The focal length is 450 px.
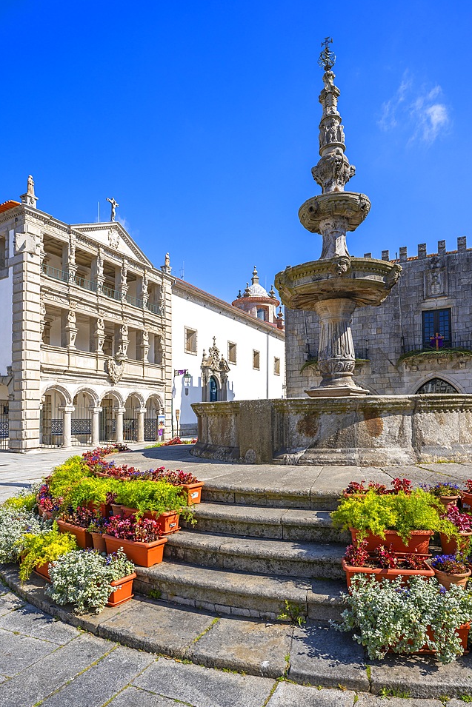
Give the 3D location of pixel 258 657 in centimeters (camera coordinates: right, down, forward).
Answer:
(16, 218, 321)

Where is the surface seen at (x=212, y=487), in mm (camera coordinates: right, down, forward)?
(-289, 1632, 5451)

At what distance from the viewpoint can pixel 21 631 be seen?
385cm

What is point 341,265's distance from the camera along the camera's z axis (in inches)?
327

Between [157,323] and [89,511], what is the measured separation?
24.7 metres

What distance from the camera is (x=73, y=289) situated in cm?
2298

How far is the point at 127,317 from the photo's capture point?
88.8ft

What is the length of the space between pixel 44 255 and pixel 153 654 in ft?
69.4

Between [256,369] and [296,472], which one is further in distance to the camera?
[256,369]

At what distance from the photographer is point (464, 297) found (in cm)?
2286

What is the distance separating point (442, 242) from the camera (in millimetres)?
23441

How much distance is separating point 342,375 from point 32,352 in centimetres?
1633

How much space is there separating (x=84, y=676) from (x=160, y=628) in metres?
0.67

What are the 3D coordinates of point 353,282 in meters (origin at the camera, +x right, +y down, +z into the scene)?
(2.21, -1.33, 8.49)

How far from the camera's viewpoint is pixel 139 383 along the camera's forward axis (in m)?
27.5

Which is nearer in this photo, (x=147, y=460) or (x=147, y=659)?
(x=147, y=659)

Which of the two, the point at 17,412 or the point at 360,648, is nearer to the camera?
the point at 360,648

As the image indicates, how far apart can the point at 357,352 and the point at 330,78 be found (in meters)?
16.4

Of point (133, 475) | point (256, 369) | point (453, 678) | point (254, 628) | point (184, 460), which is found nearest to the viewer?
point (453, 678)

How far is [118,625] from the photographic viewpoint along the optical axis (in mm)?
3720

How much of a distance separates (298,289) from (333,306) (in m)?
0.83

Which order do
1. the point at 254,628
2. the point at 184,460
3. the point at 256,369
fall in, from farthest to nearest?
the point at 256,369 > the point at 184,460 > the point at 254,628

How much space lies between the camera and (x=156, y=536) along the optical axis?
4618 mm
